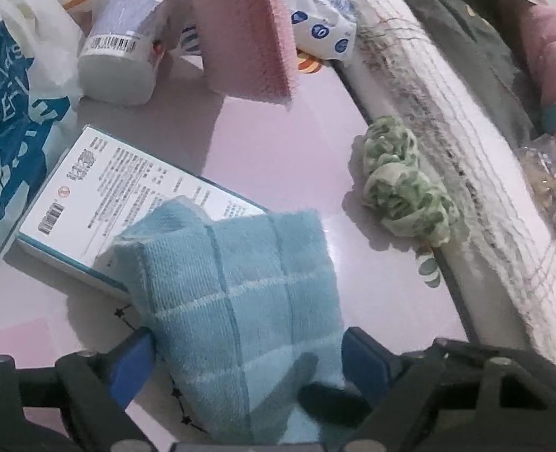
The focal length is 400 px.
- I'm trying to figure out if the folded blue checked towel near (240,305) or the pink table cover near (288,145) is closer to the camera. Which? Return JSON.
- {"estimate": "folded blue checked towel"}
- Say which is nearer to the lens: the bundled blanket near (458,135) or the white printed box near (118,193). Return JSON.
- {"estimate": "white printed box"}
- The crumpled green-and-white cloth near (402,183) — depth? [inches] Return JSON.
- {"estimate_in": 8.9}
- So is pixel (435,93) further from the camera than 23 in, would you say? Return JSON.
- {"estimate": false}
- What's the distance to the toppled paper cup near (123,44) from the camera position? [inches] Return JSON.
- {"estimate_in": 6.7}
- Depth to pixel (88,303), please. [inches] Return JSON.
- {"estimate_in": 6.1}
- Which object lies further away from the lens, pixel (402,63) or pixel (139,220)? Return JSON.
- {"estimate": "pixel (402,63)"}
